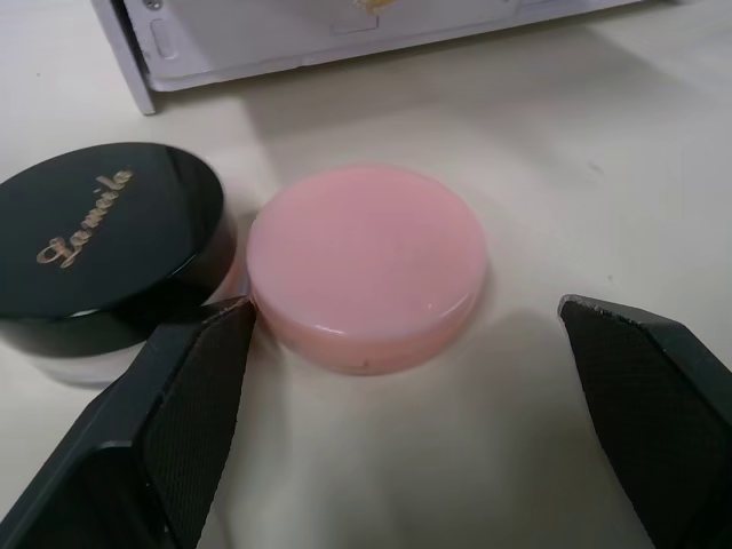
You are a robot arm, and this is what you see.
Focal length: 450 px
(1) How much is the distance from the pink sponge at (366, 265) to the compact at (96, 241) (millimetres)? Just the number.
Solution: 54
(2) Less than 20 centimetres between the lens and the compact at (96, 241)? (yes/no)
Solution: Yes.
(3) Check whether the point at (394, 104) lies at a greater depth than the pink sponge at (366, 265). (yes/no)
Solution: Yes.
